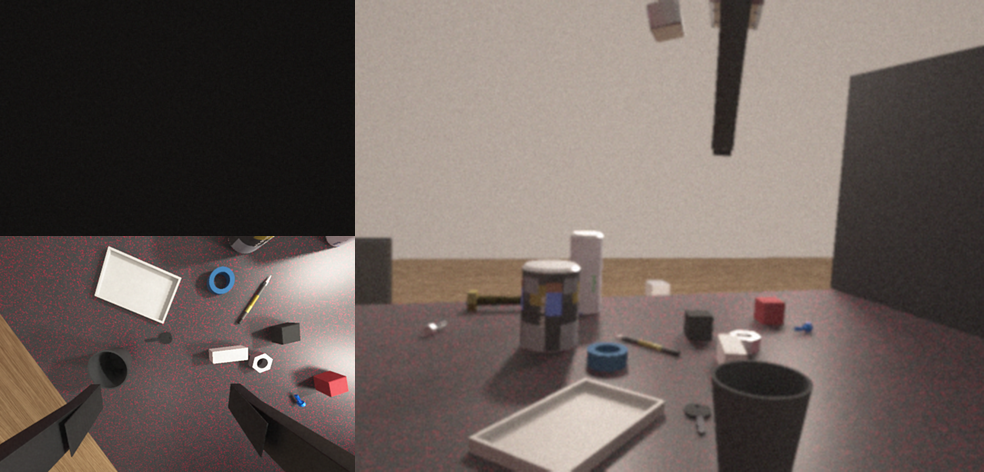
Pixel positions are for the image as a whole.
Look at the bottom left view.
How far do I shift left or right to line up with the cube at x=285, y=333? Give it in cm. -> 24.2 centimeters to the right
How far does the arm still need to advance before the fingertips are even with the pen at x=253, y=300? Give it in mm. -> 251 millimeters
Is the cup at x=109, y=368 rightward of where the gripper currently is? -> no
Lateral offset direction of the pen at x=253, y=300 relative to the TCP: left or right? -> right
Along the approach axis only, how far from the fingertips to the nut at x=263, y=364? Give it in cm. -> 24.5 centimeters
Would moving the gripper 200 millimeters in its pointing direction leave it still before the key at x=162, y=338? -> yes
